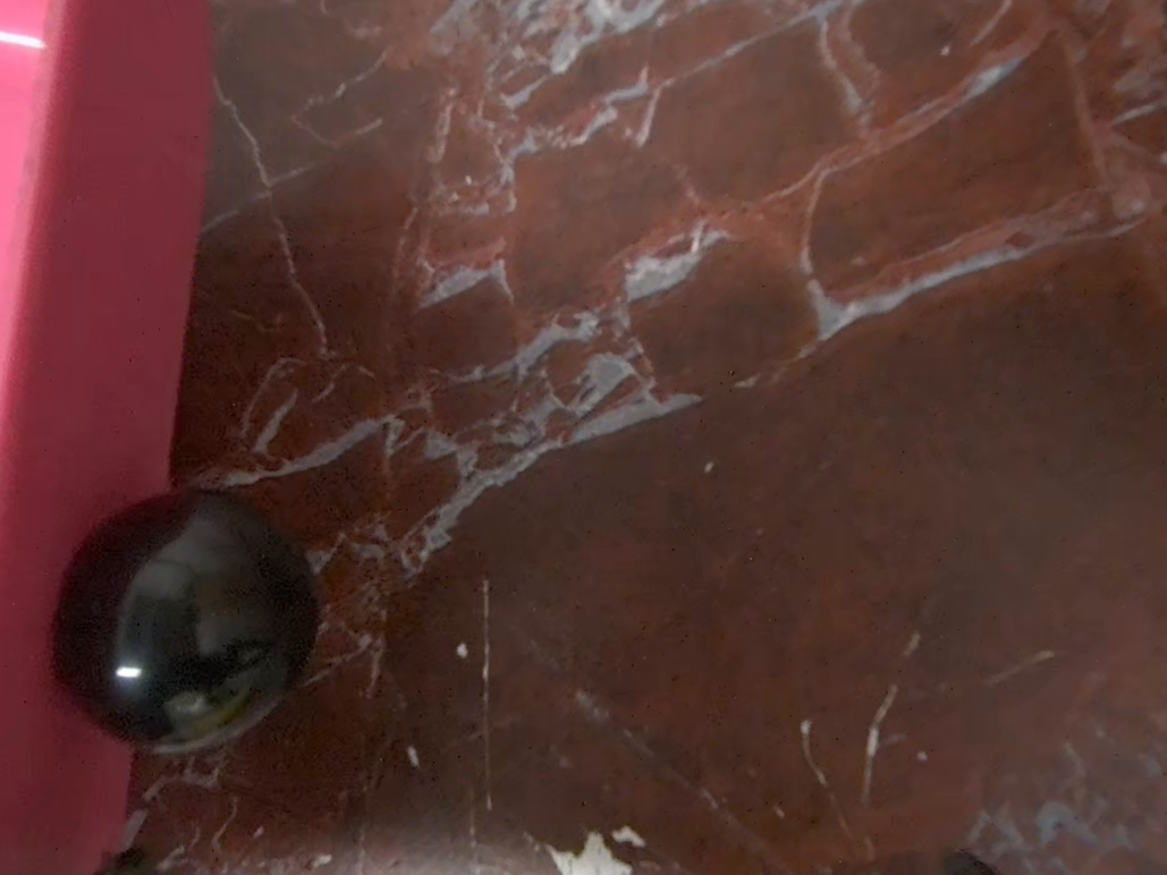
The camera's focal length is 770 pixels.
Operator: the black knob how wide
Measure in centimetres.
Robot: ~2.8 centimetres.
